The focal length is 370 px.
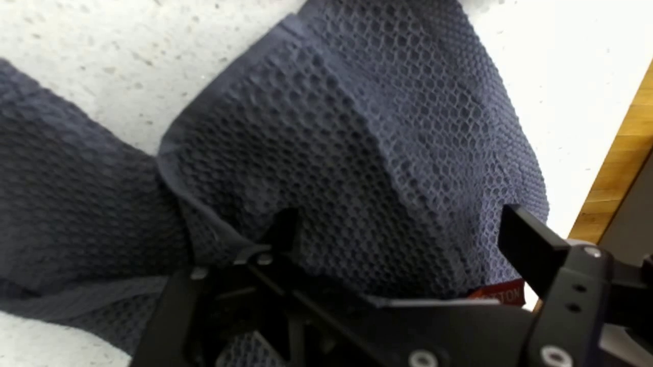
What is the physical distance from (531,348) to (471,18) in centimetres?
13.0

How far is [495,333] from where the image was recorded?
8.3 centimetres

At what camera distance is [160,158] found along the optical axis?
0.434 ft

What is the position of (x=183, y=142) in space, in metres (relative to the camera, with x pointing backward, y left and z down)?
(-0.130, 0.051, -0.013)

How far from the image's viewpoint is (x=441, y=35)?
0.151m

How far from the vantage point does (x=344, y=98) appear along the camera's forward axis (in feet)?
0.407

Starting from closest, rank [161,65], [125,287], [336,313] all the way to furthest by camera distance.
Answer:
[336,313], [161,65], [125,287]

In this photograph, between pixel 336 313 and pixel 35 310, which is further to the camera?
pixel 35 310

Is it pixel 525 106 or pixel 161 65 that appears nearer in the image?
pixel 161 65

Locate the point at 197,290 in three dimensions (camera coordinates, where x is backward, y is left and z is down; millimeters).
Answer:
(-99, 35, 30)

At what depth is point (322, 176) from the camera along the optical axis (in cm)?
13.6

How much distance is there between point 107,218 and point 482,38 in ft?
0.583

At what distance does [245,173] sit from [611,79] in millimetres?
181

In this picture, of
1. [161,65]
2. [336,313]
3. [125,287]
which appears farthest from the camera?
[125,287]

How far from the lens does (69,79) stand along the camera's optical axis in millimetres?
137

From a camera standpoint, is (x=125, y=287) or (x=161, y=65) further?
(x=125, y=287)

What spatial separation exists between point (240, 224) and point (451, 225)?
8.6cm

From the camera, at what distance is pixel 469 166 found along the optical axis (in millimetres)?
157

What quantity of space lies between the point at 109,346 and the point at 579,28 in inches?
11.03

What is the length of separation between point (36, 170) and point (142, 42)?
65 mm

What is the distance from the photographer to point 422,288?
6.50 inches

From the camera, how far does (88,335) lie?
0.635 ft

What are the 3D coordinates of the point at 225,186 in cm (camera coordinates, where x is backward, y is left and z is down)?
(-14.0, 3.9, 0.3)
